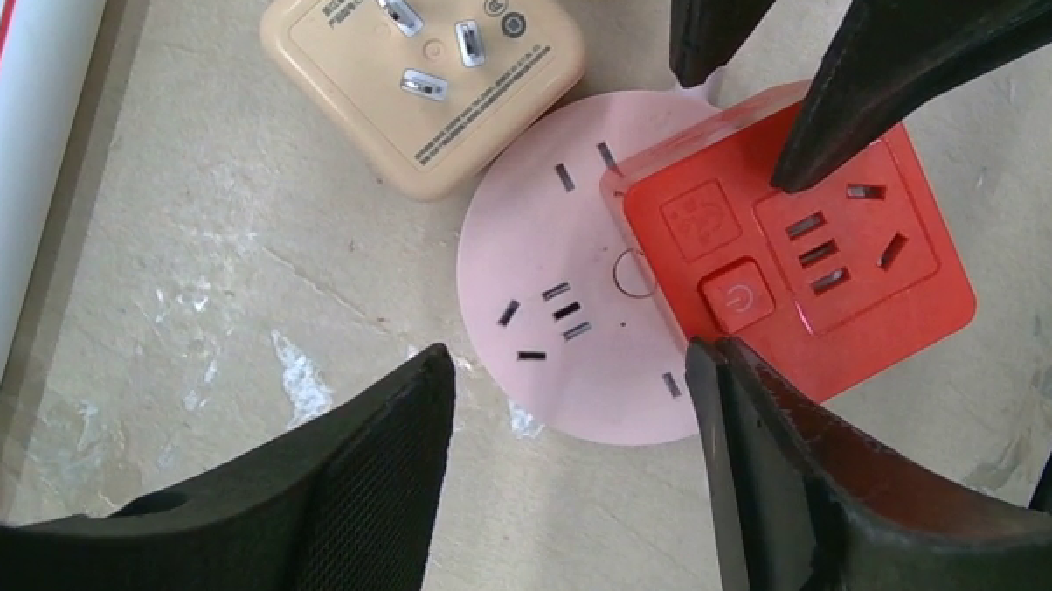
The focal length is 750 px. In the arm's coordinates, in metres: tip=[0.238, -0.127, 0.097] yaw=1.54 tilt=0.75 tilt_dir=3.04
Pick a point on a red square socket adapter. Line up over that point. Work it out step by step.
Red square socket adapter: at (820, 273)
Going straight down, the gripper lands at: (584, 295)
Gap right in the image ≈ 0.048 m
Gap up in the image ≈ 0.014 m
Image right, in the arm's axes = (cos(yaw), sin(yaw)) = (cos(1.54), sin(1.54)) = (0.031, 1.000)
Image up, in the arm's axes = (-sin(yaw), cos(yaw)) = (-1.000, 0.031)
Move = gap right · image right + gap up · image up = 0.048 · (0.031, 1.000) + 0.014 · (-1.000, 0.031) = (-0.013, 0.048) m
Goal = tip + move = (0.238, -0.127) + (-0.013, 0.048) = (0.225, -0.079) m
Length of the move = √((-0.013)² + 0.048²) = 0.050 m
Lined up before moving (within 0.02 m)? 0.050 ≥ 0.02, so no
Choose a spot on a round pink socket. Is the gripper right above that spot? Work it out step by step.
Round pink socket: at (577, 352)
Going straight down, the gripper lands at: (584, 295)
Gap right in the image ≈ -0.002 m
Gap up in the image ≈ -0.016 m
Image right, in the arm's axes = (cos(yaw), sin(yaw)) = (cos(1.54), sin(1.54)) = (0.031, 1.000)
Image up, in the arm's axes = (-sin(yaw), cos(yaw)) = (-1.000, 0.031)
Move = gap right · image right + gap up · image up = -0.002 · (0.031, 1.000) + (-0.016) · (-1.000, 0.031) = (0.016, -0.002) m
Goal = tip + move = (0.238, -0.127) + (0.016, -0.002) = (0.254, -0.129) m
Length of the move = √(0.016² + (-0.002)²) = 0.016 m
Lined up (within 0.02 m)? 0.016 < 0.02, so yes
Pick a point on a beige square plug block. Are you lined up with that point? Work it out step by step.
Beige square plug block: at (423, 37)
Going straight down, the gripper lands at: (584, 295)
Gap right in the image ≈ -0.036 m
Gap up in the image ≈ 0.064 m
Image right, in the arm's axes = (cos(yaw), sin(yaw)) = (cos(1.54), sin(1.54)) = (0.031, 1.000)
Image up, in the arm's axes = (-sin(yaw), cos(yaw)) = (-1.000, 0.031)
Move = gap right · image right + gap up · image up = -0.036 · (0.031, 1.000) + 0.064 · (-1.000, 0.031) = (-0.065, -0.034) m
Goal = tip + move = (0.238, -0.127) + (-0.065, -0.034) = (0.173, -0.161) m
Length of the move = √((-0.065)² + (-0.034)²) = 0.073 m
Lined up (within 0.02 m)? 0.073 ≥ 0.02, so no
